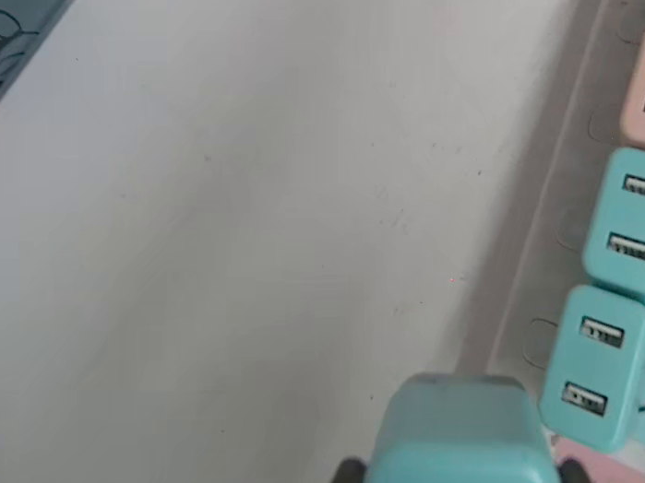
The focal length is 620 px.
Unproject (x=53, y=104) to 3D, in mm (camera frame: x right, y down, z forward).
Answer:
(-164, -85, 430)

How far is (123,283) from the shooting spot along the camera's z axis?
14.57 inches

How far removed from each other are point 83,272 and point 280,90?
0.143 metres

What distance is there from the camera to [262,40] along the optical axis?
1.182ft

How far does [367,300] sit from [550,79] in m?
0.129

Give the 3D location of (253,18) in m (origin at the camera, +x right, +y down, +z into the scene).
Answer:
(-0.039, -0.123, 0.367)

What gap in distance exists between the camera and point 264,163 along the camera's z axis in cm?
34.2

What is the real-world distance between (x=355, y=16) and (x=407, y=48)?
0.129ft

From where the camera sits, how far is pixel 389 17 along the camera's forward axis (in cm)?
32.1

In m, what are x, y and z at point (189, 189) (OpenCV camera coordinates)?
(-0.068, -0.030, 0.362)

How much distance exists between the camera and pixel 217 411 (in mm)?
326

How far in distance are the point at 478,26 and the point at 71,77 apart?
10.57 inches

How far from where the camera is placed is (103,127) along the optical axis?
40.4 centimetres

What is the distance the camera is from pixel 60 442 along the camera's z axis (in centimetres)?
36.7

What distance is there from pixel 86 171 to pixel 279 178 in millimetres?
133

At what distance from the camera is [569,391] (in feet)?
0.592

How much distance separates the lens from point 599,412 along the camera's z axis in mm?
175

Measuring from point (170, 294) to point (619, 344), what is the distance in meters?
0.239
